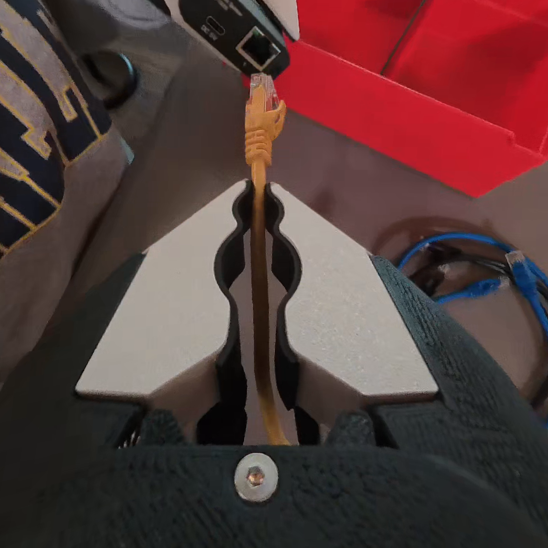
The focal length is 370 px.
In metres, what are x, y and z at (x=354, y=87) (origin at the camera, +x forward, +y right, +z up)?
(0.296, 0.067, 0.157)

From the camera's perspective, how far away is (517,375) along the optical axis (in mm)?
328

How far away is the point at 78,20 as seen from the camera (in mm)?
309

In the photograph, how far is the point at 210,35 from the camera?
147mm

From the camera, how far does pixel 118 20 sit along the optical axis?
302 mm

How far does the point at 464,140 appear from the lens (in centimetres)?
29.2

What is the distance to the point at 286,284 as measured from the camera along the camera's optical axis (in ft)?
0.358

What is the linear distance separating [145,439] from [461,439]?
0.049 meters

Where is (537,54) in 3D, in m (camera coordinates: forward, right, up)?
(0.381, 0.282, 0.237)

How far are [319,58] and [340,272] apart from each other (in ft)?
0.853

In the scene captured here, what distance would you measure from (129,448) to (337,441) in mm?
33

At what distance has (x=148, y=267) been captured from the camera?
0.092 m

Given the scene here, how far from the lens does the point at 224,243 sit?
0.325 feet

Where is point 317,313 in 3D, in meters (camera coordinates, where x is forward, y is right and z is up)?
(0.082, 0.009, -0.008)

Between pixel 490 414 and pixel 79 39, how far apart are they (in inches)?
17.07

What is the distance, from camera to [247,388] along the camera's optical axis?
1.031ft
